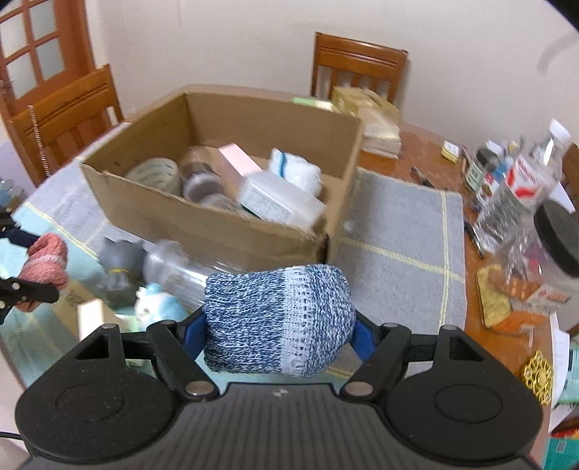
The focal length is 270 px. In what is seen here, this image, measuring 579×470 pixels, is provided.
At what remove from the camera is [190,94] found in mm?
358

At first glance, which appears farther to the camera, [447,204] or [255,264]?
[447,204]

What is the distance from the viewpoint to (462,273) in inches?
11.24

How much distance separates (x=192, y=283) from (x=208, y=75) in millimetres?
1400

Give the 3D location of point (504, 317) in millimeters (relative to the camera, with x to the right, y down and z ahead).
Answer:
(256, 79, 223)

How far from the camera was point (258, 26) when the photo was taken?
2.985ft

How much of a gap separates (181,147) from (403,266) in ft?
1.26

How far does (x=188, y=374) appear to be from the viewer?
0.200 feet

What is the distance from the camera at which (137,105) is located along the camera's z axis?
4.994 feet

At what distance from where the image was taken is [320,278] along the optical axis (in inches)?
4.64

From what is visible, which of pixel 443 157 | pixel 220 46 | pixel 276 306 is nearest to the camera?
pixel 276 306

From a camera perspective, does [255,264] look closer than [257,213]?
Yes

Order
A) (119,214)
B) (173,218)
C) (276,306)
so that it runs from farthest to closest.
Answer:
(119,214), (173,218), (276,306)

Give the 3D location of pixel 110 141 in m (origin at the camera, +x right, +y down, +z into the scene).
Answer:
(-0.213, -0.134, 0.269)

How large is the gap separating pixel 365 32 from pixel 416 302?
108.1 cm

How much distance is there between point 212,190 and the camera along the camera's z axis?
1.030ft

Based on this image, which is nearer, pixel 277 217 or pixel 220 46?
pixel 277 217

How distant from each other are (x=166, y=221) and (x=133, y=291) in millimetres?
76

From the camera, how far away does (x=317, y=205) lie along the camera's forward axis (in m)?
0.28

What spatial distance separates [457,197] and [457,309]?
194mm

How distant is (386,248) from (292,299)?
233 millimetres

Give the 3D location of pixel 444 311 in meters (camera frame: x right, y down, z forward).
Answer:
(0.180, 0.070, 0.253)

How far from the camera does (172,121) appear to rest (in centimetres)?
36.5
